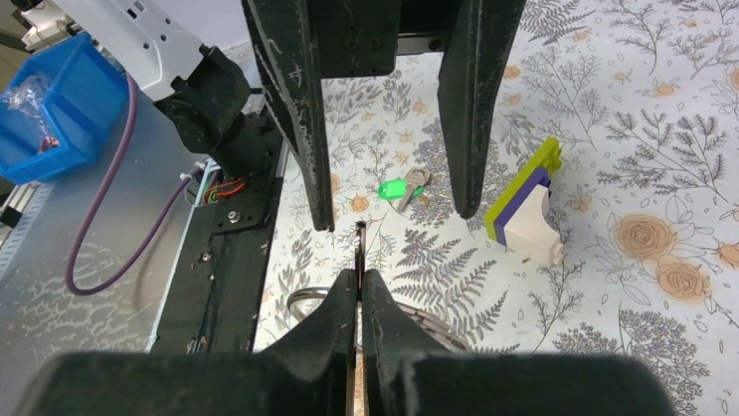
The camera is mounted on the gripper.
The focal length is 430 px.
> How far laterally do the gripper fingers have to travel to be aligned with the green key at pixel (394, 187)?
About 3.3 cm right.
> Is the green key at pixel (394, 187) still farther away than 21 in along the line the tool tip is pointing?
no
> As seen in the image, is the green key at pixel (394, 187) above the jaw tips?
Yes.
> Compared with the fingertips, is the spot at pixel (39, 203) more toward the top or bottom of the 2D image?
The spot at pixel (39, 203) is closer to the top edge than the fingertips.
